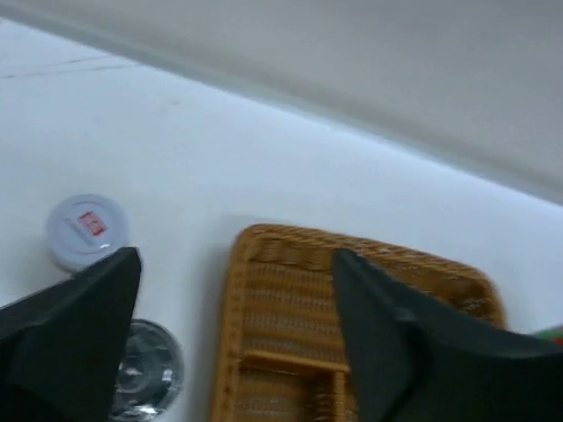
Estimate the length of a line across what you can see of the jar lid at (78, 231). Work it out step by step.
Physical span ~ 6.0 cm
Edge pixels: (49, 246), (122, 210)
Apparent span = sqrt((122 - 49)**2 + (246 - 210)**2) = 81 px
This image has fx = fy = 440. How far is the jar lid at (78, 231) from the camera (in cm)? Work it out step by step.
Depth = focal length * physical span / apparent span = 440 * 6.0 / 81 = 32.6 cm
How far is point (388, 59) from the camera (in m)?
0.534
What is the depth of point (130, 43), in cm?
57.8
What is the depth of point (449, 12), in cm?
47.0
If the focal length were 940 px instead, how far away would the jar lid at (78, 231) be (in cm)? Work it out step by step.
Depth = focal length * physical span / apparent span = 940 * 6.0 / 81 = 69.6 cm
